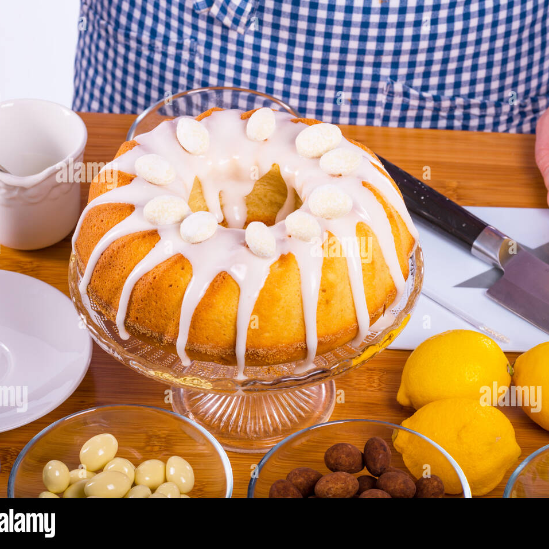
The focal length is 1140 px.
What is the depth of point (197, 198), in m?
0.793
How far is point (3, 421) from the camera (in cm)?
78.3
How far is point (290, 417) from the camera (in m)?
0.835
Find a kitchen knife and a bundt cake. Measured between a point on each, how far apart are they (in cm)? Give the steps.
Kitchen knife: at (534, 280), depth: about 92.8 cm
Bundt cake: at (245, 238), depth: about 73.4 cm
Difference in the image plane: about 22.1 cm
Depth difference = 92.8 - 73.4 = 19.4 cm
Total distance = sqrt(difference in the image plane^2 + depth difference^2) = sqrt(22.1^2 + 19.4^2) = 29.4 cm
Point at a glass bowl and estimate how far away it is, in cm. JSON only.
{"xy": [132, 447], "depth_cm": 73.8}
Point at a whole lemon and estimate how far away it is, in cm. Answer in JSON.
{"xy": [460, 442], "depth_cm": 75.5}
